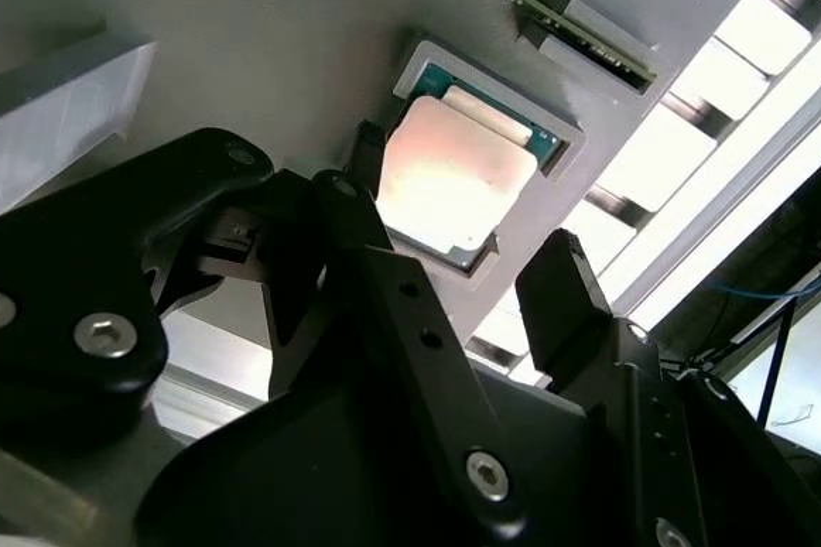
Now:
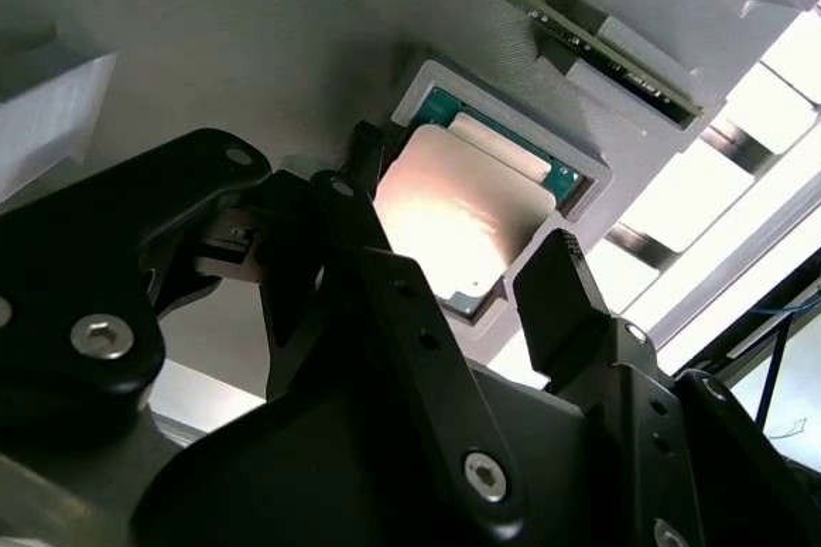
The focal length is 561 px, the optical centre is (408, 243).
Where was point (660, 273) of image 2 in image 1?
[637, 232]
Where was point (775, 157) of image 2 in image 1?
[734, 123]
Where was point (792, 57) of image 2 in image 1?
[742, 32]
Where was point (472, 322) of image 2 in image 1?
[468, 275]
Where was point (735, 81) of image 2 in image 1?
[692, 54]
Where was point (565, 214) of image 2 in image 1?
[547, 174]
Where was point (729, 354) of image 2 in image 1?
[733, 339]
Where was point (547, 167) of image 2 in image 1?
[529, 132]
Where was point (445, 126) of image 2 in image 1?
[439, 97]
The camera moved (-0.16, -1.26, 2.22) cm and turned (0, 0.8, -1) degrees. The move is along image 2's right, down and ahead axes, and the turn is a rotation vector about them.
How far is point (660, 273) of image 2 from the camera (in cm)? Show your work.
In image 1: (637, 232)
Lens distortion: small
Without the rotation = (637, 232) rotated by (0, -0.8, 1) degrees = (628, 236)
Parallax in y = 236 - 273 = -37 px
Pixels from centre = 236 - 243 = -7 px
Depth = (focal length · move down - pixels from centre · move ahead) / parallax = (561 · (-1.26) - (-7) · 2.22) / (-37) = (-706.86 - (-15.54)) / (-37) = -691.32 / (-37) = 18.7 cm
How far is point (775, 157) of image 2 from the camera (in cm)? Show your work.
In image 1: (734, 123)
Lens distortion: small
Without the rotation = (734, 123) rotated by (0, -0.8, 1) degrees = (726, 130)
Parallax in x = 726 - 775 = -49 px
Pixels from centre = 726 - 408 = 318 px
Depth = (focal length · move right - pixels from centre · move ahead) / parallax = (561 · (-0.16) - 318 · 2.22) / (-49) = (-89.76 - 705.96) / (-49) = -795.72 / (-49) = 16.2 cm
